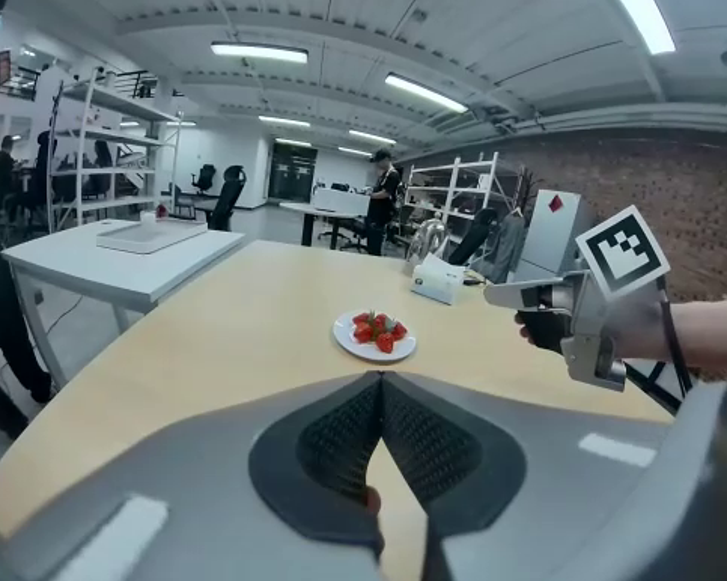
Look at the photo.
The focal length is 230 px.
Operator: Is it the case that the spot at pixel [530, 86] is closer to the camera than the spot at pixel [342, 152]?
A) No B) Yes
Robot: B
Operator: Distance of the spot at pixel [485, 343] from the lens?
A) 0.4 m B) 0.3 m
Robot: A
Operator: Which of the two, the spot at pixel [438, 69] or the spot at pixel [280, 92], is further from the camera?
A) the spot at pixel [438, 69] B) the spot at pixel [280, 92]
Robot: B
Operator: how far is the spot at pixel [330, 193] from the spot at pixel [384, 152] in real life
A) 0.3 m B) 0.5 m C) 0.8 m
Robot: C
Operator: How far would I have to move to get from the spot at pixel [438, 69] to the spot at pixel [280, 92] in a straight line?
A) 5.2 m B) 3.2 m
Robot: B
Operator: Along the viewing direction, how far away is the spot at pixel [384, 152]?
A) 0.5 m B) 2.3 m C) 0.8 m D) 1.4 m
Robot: B
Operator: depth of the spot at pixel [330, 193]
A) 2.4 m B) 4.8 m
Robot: A
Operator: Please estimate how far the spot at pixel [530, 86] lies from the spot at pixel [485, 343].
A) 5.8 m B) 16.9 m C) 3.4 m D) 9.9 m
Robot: C
